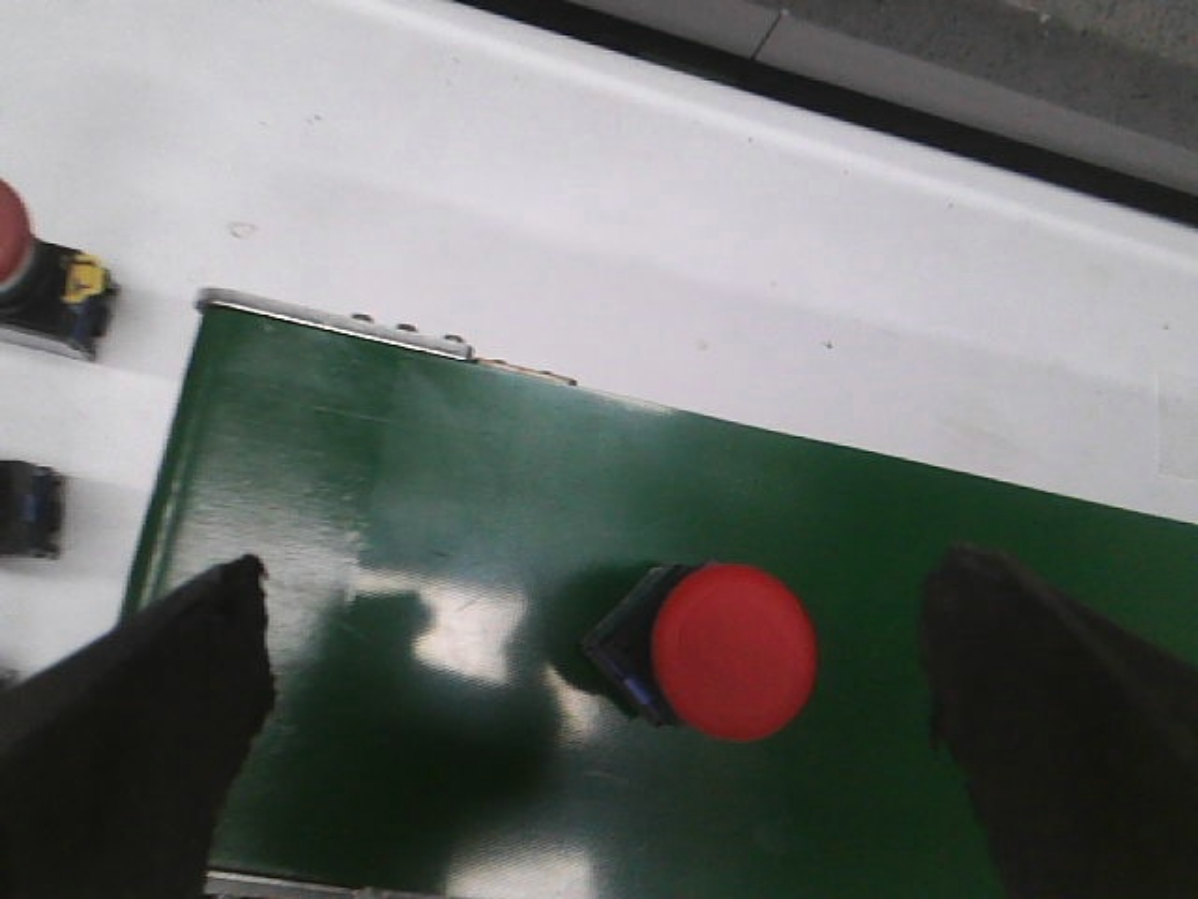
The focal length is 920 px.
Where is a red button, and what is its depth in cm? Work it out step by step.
Pixel: (734, 635)
Endpoints: (734, 564), (734, 738)
Apparent size = 738 - 564 = 174 px
Physical size ≈ 3.4 cm
Depth = focal length * physical size / apparent size = 920 * 3.4 / 174 = 18.0 cm
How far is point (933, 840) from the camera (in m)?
0.275
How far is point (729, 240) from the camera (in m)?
0.379
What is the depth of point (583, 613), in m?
0.268
